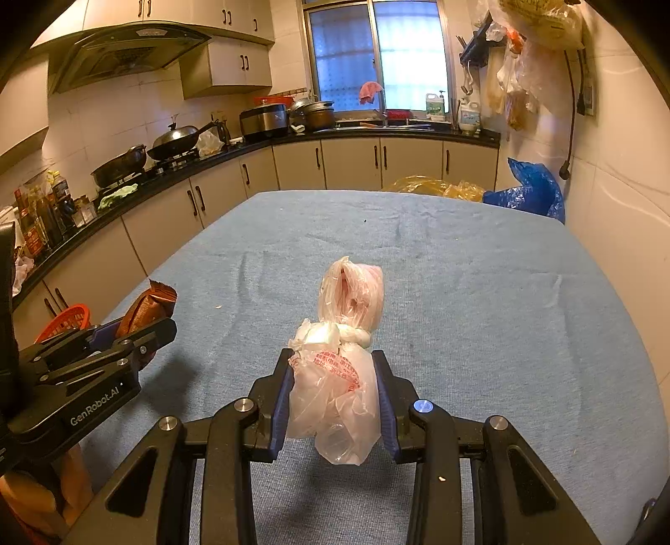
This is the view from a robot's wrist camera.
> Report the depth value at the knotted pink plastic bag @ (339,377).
~9.7 cm
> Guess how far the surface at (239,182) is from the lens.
~131.1 cm
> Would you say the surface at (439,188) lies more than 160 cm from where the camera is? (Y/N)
N
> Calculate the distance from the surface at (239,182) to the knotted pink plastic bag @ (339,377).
~147.0 cm
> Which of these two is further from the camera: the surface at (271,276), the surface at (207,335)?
The surface at (271,276)
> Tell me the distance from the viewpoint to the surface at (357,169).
~145.5 cm
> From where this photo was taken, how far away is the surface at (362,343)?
~12.2 cm
